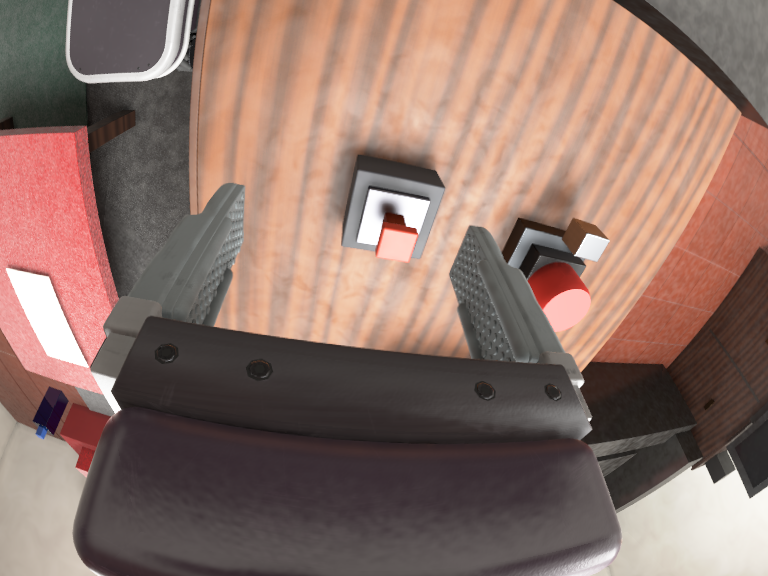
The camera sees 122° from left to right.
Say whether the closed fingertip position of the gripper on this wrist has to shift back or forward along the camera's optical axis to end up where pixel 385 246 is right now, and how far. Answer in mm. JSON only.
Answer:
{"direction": "forward", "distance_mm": 207}

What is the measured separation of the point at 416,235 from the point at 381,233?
0.035 meters

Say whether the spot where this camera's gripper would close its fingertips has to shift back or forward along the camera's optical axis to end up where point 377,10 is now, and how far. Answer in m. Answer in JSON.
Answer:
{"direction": "forward", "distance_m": 0.150}

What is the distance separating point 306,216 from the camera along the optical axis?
456 millimetres

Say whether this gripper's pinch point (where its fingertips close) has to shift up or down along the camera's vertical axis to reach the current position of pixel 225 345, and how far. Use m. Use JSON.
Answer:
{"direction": "down", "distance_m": 0.035}

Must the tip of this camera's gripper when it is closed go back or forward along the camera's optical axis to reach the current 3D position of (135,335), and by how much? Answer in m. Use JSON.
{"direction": "back", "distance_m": 0.085}

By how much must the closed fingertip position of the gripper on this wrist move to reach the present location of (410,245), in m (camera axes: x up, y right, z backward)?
(0.019, 0.039, -0.208)

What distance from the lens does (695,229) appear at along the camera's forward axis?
1440mm

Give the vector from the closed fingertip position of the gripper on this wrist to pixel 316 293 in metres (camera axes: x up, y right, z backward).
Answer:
(-0.032, -0.090, -0.389)

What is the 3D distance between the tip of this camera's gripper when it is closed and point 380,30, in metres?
0.299

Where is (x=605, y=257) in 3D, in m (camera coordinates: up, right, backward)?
(0.052, 0.377, -0.532)

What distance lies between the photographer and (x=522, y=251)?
478mm

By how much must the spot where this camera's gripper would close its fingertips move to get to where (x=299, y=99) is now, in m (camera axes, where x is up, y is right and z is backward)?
(0.187, -0.082, -0.208)

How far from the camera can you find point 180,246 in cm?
9.4

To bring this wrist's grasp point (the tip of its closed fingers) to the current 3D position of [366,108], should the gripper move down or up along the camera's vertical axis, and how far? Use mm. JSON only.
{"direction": "up", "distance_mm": 179}

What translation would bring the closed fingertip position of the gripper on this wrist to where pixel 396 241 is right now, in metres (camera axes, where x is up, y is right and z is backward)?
(0.022, 0.025, -0.204)

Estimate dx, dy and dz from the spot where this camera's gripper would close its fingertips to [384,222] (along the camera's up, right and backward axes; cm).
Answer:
(4.1, 1.3, -20.3)

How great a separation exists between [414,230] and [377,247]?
41 millimetres

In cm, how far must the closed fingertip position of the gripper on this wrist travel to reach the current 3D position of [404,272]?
37.7

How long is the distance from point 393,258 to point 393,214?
5.4cm
